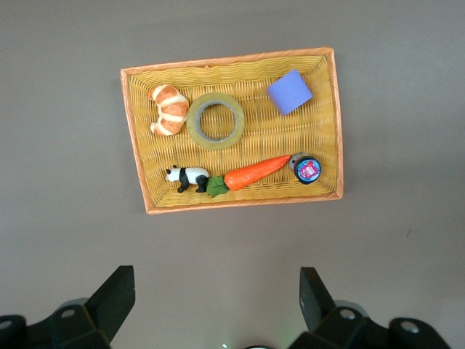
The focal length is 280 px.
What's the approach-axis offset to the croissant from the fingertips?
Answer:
about 39.3cm
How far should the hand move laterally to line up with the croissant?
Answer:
11.2cm left
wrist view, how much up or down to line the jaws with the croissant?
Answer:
17.1cm up
